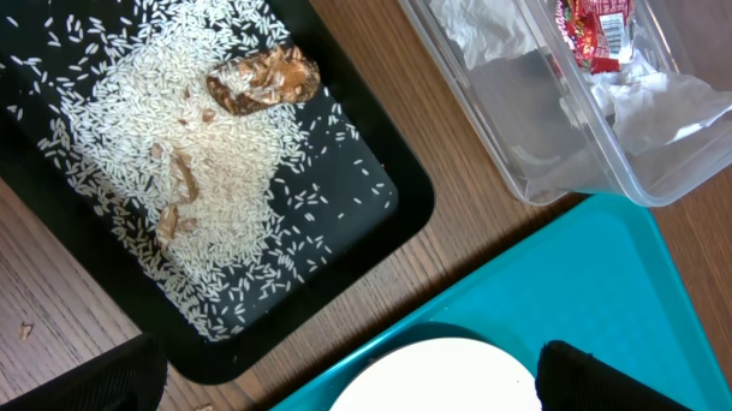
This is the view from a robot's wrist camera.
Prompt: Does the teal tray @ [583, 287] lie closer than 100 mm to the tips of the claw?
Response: No.

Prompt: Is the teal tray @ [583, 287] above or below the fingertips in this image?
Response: Above.

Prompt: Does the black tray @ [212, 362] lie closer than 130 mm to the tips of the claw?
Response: No.

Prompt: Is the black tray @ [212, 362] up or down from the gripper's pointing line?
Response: Down.

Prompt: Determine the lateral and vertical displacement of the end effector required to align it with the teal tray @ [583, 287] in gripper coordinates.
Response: 189 mm to the right, 119 mm down.

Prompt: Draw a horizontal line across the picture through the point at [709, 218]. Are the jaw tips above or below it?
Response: Below.

